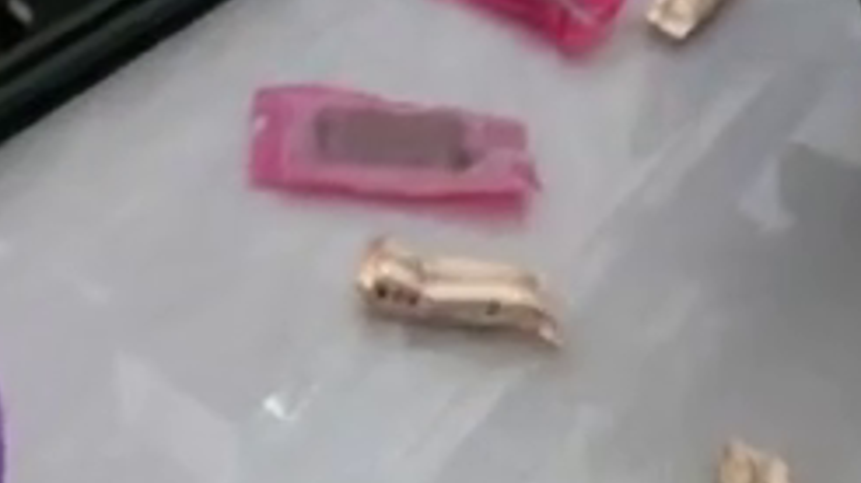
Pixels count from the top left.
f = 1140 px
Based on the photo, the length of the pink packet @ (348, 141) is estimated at 11 centimeters.
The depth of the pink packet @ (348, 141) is 44 centimeters.
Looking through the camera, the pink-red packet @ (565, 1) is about 53 centimeters away.
